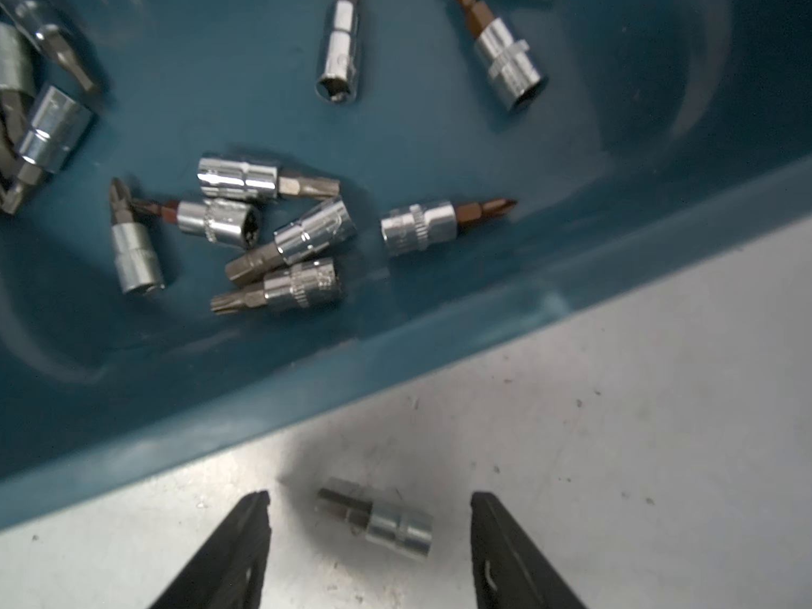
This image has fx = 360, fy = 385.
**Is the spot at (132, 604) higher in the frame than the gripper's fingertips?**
No.

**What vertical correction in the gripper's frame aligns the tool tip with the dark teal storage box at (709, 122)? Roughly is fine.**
The gripper should go 0.09 metres up.

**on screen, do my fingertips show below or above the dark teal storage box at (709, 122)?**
The fingertips appear below the dark teal storage box at (709, 122) in the camera image.

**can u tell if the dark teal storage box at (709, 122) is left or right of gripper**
right

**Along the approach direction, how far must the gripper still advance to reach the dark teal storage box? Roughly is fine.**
0.05 metres or so.

